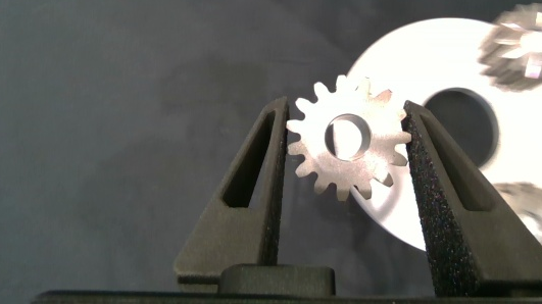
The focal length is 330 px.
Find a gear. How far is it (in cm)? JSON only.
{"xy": [348, 105], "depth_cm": 10.7}
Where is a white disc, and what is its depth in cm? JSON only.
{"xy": [417, 63], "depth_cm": 19.9}
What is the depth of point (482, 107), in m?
0.199
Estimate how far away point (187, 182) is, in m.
0.195
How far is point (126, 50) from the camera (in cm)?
21.4
